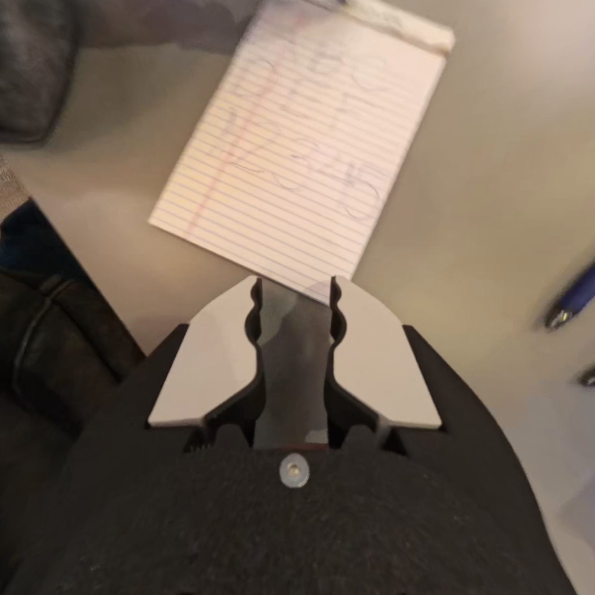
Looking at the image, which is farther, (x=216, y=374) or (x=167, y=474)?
(x=216, y=374)

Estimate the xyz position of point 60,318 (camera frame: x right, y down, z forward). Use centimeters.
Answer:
(-21.5, 1.9, 22.7)

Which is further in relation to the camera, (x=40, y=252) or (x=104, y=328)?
(x=40, y=252)

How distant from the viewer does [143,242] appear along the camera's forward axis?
0.515 feet

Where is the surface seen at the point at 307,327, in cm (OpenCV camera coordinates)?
(0.6, 1.8, 15.3)

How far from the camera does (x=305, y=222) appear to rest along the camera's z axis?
6.27 inches

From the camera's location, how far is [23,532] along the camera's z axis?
0.158m

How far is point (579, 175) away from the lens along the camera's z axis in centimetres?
16.5

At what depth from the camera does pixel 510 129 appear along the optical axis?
0.168 metres

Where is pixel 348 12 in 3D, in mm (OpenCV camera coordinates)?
(35, -199, 174)

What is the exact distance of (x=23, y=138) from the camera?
0.157 metres

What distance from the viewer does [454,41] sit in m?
0.174

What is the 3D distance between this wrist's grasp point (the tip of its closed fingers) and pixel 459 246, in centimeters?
10.8

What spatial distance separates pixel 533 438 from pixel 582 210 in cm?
14.8

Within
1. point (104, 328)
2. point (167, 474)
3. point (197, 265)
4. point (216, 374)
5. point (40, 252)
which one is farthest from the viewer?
point (40, 252)

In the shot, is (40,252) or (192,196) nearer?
(192,196)

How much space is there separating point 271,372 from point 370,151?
0.510 ft

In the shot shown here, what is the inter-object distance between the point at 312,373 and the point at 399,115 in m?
0.178

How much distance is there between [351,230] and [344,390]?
11.5 cm

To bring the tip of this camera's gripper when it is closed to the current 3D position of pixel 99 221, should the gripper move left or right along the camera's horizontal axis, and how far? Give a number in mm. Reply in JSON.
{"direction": "left", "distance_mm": 124}

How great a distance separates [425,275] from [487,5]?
0.661 ft

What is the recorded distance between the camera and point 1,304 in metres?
0.188

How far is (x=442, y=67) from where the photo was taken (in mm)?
171

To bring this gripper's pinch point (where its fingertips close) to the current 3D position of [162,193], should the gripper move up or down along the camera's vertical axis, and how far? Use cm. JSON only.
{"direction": "up", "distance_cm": 5.7}

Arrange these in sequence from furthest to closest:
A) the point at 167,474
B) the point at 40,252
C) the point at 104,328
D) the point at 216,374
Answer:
the point at 40,252 > the point at 104,328 > the point at 216,374 > the point at 167,474

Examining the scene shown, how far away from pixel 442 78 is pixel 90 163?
0.242 m

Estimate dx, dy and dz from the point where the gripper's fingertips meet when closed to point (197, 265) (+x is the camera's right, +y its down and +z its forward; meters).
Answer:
(-0.062, -0.010, 0.013)
